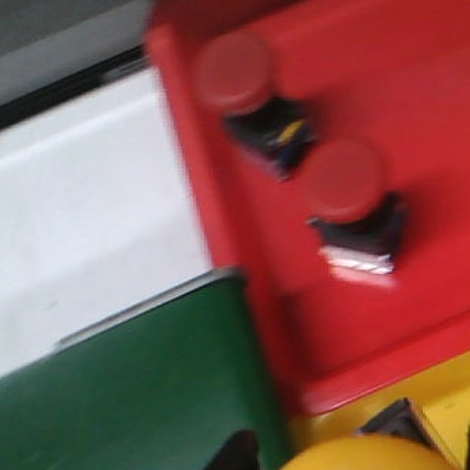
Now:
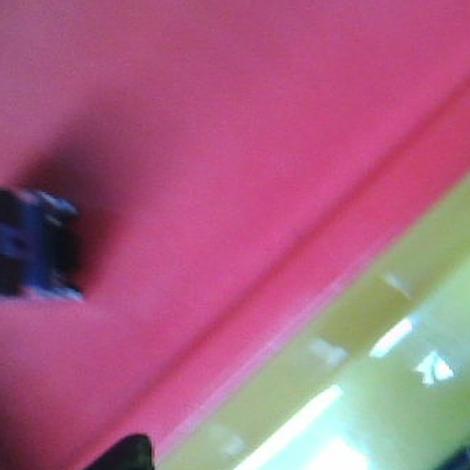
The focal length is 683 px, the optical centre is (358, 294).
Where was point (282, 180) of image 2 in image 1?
out of view
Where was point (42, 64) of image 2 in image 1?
[408, 138]
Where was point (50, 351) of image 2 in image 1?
[361, 294]
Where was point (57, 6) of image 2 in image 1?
[428, 111]
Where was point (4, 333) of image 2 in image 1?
[335, 276]
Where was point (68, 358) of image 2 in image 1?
[372, 301]
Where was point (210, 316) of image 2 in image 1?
[468, 303]
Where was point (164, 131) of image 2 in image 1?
out of view
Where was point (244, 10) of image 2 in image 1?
out of view
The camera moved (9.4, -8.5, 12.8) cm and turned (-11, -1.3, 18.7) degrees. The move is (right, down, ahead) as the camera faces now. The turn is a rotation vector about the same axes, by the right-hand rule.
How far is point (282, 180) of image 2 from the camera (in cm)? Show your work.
Match in image 1: out of view, so can't triangulate
Depth by eye ≈ 19.9 cm
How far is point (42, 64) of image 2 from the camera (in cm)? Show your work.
Match in image 1: (408, 138)
Lens distortion: small
Corrected for the turn = (408, 138) rotated by (11, 1.3, -18.7) degrees = (349, -17)
Disparity in x = 349 - 42 = 307 px
Pixels from centre = 349 - 358 = -9 px
Depth = (focal length * move right - pixels from centre * move ahead) / disparity = (683 * 9.4 - (-9) * 12.8) / 307 = (6420.2 - (-115.2)) / 307 = 6535.4 / 307 = 21.3 cm
